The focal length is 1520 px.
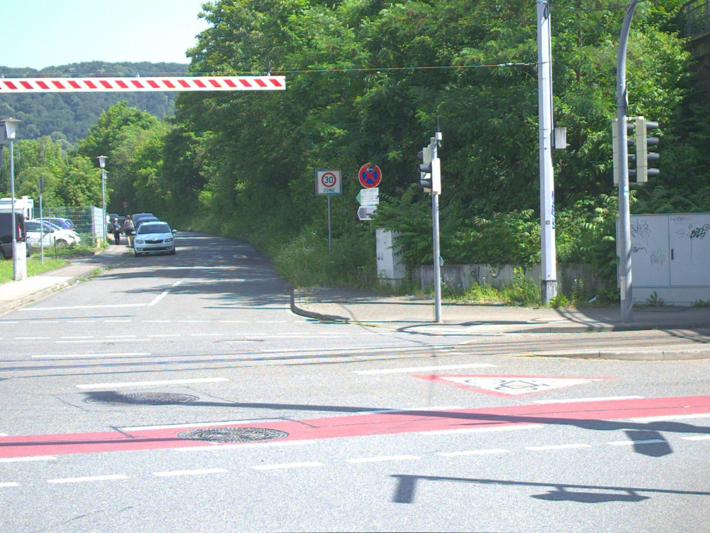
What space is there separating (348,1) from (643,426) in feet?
109

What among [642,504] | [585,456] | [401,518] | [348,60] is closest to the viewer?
[401,518]

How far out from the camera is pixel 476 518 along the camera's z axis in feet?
28.0

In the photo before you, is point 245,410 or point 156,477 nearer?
point 156,477

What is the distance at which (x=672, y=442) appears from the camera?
11.8 meters

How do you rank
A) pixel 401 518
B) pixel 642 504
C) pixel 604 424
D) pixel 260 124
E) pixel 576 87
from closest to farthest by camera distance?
1. pixel 401 518
2. pixel 642 504
3. pixel 604 424
4. pixel 576 87
5. pixel 260 124

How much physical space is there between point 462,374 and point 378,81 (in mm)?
20466

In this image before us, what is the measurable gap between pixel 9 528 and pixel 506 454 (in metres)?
4.08

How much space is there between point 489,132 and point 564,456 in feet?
69.7

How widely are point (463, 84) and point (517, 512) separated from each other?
25756mm

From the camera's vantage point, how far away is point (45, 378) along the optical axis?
53.3 ft

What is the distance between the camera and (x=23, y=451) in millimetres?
11003

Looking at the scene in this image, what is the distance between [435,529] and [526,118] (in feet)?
76.4

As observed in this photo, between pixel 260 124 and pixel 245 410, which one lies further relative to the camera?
pixel 260 124

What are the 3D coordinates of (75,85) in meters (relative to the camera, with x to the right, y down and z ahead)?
(-5.04, -3.23, 27.48)

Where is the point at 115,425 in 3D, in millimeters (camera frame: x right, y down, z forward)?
(-1947, 1284, 12395)

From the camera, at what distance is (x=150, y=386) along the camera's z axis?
49.7 ft

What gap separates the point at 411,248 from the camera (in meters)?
32.4

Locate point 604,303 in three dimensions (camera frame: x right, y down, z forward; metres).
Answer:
(4.83, 0.71, 29.37)

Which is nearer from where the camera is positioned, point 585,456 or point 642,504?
point 642,504

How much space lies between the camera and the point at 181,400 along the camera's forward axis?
46.3 ft

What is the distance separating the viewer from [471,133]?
33.6 meters

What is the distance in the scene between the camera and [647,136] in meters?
31.5
